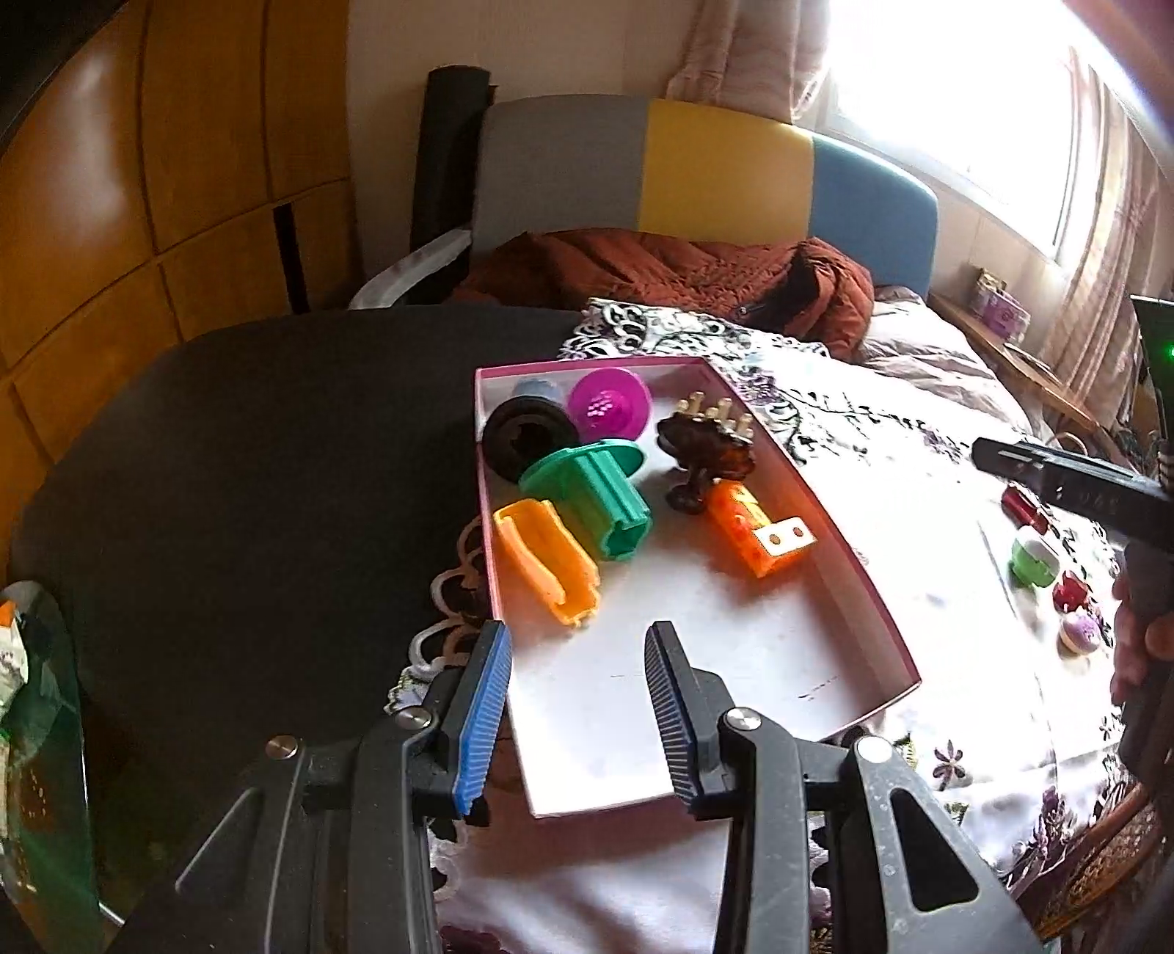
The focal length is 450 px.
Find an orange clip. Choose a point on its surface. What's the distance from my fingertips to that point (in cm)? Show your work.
Where the fingertips would meet: at (576, 630), depth ≈ 13.1 cm
Orange clip: at (547, 562), depth ≈ 21.8 cm
Ahead = object depth − fingertip depth = 21.8 − 13.1 = 8.7 cm
Right of the fingertips ≈ -1.4 cm
Down from the fingertips ≈ -1.0 cm
Straight-line distance = √(ahead² + right² + down²) = √(8.7² + (-1.4)² + (-1.0)²) = 8.9 cm
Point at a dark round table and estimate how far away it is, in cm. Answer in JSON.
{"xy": [257, 470], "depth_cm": 29.2}
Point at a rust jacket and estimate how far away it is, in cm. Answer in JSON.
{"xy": [661, 272], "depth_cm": 70.1}
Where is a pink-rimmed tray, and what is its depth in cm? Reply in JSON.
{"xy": [866, 592], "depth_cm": 20.4}
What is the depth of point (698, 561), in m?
0.246
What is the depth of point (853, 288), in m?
0.617
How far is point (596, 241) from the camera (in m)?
0.728
